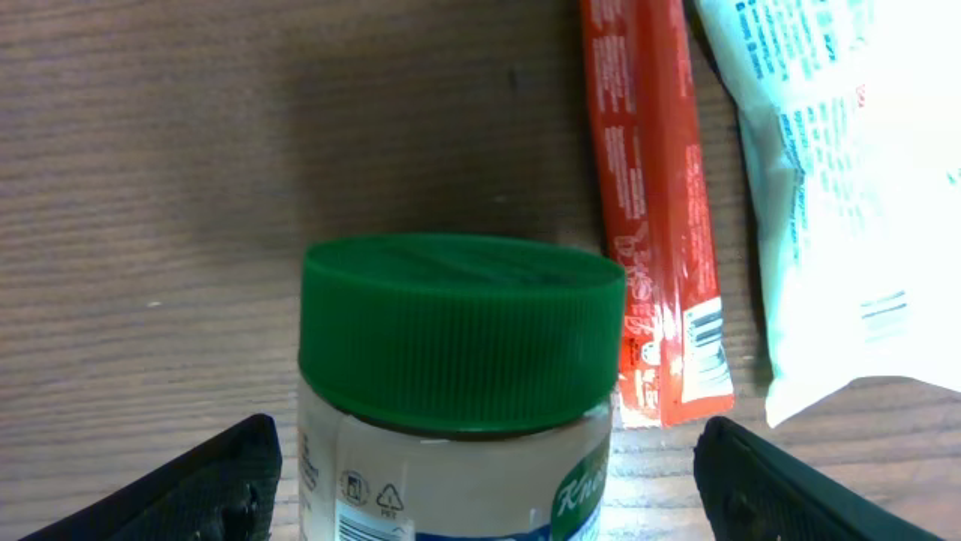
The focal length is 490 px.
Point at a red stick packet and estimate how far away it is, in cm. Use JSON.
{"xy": [676, 388], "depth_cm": 13.6}
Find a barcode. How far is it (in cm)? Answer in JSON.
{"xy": [706, 361], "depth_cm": 13.4}
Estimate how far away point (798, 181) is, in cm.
11.1
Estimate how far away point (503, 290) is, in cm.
7.4
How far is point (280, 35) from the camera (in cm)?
12.3
